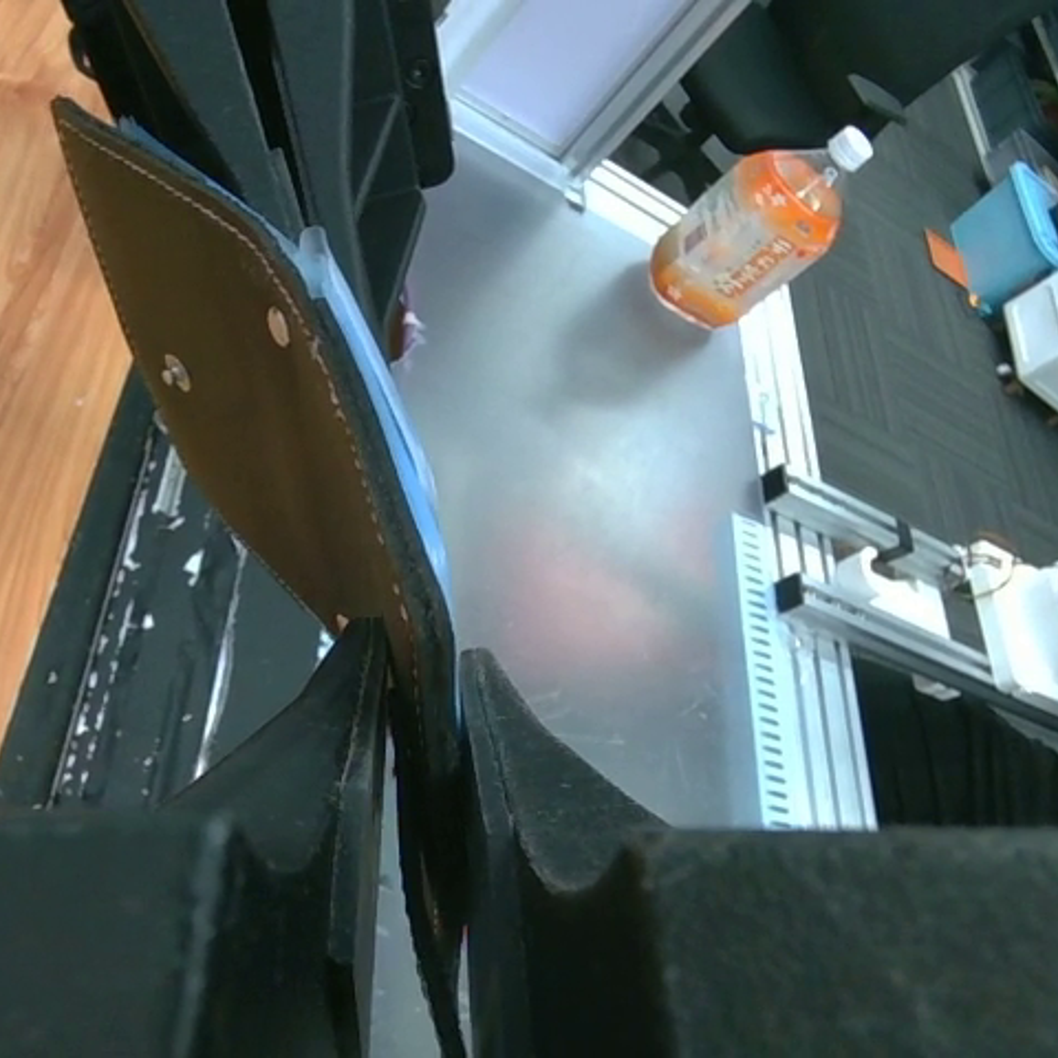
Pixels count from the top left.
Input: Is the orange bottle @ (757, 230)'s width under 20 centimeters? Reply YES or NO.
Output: YES
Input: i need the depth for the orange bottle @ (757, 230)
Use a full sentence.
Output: From the viewpoint of this photo, the orange bottle @ (757, 230) is 793 millimeters away.
